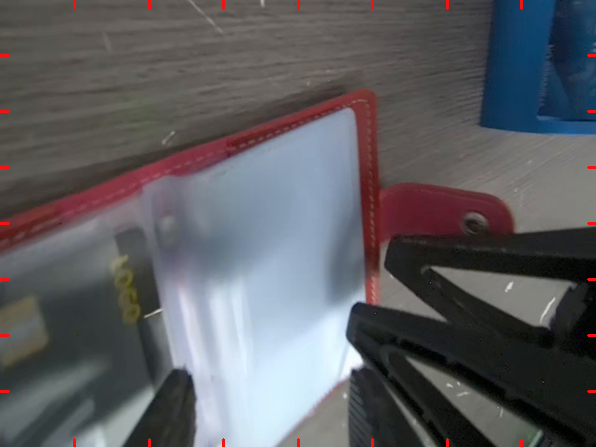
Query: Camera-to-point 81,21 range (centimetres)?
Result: 7.5 cm
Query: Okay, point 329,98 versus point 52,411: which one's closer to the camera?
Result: point 52,411
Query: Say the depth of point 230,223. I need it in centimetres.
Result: 10.5 cm
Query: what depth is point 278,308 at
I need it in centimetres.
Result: 12.6 cm
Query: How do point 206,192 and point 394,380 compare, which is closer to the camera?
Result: point 206,192
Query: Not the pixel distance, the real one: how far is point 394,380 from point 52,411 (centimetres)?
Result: 8.9 cm
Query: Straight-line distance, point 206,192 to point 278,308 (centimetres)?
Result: 4.4 cm
